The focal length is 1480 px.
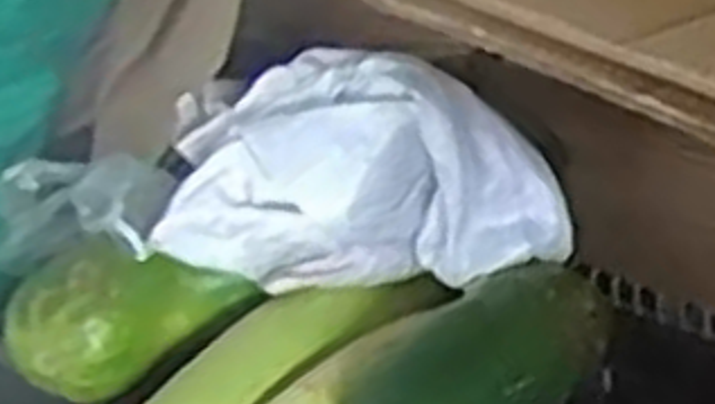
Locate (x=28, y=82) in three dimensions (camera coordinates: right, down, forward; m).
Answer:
(-0.294, -0.106, 1.385)

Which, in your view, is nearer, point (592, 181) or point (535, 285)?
point (535, 285)

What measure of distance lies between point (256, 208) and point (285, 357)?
0.102 m

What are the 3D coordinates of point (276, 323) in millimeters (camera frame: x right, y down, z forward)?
(-55, 83, 1023)

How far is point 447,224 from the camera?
99.5cm

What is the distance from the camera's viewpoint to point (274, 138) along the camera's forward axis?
997 millimetres

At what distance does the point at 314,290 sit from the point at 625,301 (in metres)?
0.275

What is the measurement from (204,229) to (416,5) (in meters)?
0.403

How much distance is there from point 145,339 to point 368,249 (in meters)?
0.166

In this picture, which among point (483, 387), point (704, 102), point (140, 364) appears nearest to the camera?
point (704, 102)

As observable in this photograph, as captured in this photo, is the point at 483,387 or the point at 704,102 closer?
the point at 704,102

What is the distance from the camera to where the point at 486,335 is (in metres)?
0.933

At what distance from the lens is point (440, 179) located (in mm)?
972

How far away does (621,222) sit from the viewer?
110.7 cm

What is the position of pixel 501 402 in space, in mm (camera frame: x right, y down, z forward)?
(87, 122, 892)

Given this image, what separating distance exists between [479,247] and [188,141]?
23.8 centimetres

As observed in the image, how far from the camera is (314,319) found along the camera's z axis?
1.034 meters

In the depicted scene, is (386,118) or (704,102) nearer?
(704,102)

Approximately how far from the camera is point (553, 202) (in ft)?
3.351

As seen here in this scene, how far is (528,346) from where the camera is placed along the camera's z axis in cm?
93.4

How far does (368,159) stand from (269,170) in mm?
71

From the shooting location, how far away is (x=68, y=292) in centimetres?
101.7

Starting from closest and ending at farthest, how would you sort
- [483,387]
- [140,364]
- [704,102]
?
[704,102]
[483,387]
[140,364]
